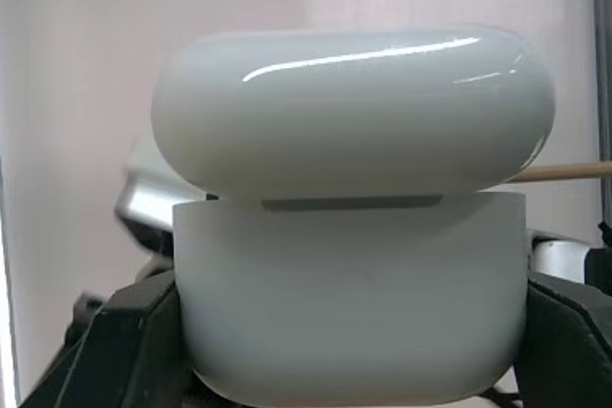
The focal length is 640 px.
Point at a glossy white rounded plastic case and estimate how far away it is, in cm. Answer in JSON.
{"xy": [440, 111], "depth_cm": 7.3}
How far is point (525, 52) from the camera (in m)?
0.07
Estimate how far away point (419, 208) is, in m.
0.09
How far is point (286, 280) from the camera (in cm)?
8.8
